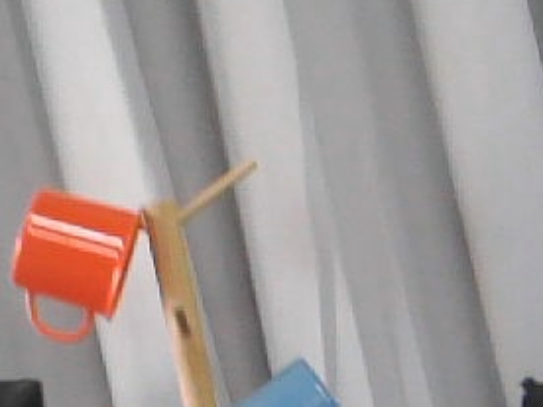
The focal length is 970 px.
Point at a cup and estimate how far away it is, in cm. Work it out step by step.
Location: (75, 240)
Endpoints: (15, 252), (123, 283)
Span in pixels = sqrt((123 - 15)^2 + (283 - 252)^2) = 112 px
True span ≈ 7.1 cm
Depth = focal length * true span / span in pixels = 970 * 7.1 / 112 = 61.5 cm
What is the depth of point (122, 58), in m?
0.761
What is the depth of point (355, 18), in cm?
77.7
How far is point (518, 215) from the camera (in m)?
0.784
